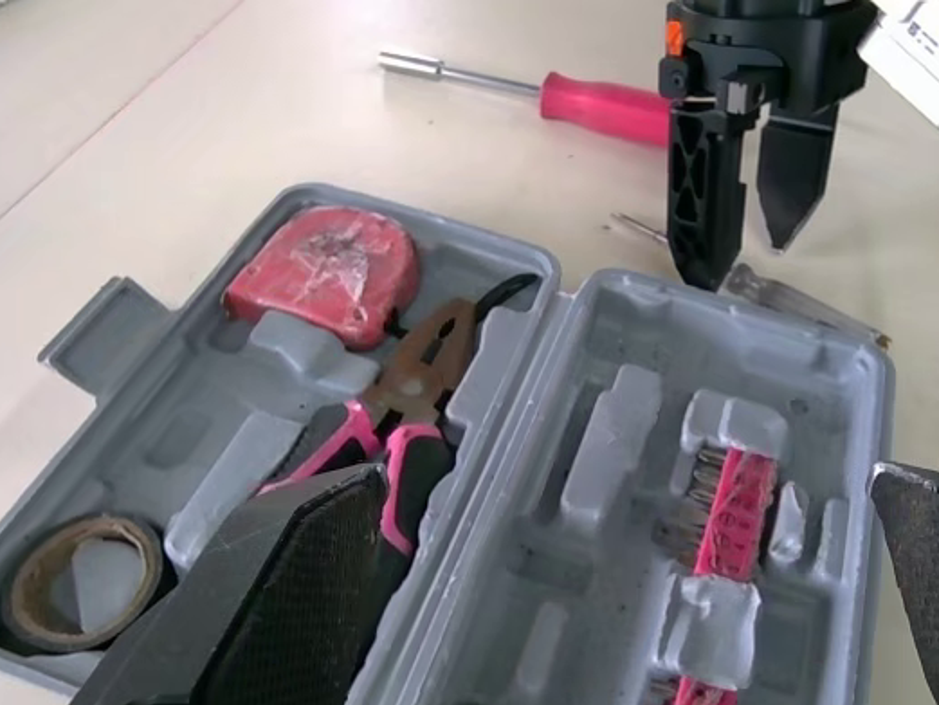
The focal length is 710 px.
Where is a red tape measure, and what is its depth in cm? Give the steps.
Location: (332, 264)
Edges: (258, 254), (413, 293)
Size in pixels = √((413 − 258)² + (293 − 254)²) = 160 px
Real size ≈ 6.1 cm
Distance from the camera = focal length × real size / size in pixels = 710 × 6.1 / 160 = 27.1 cm
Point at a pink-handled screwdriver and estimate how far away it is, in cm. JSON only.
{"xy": [583, 94], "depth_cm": 34.9}
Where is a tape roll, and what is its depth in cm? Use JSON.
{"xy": [71, 579], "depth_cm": 20.8}
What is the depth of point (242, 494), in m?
0.220
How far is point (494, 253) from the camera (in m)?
0.280
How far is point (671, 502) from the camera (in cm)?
23.6
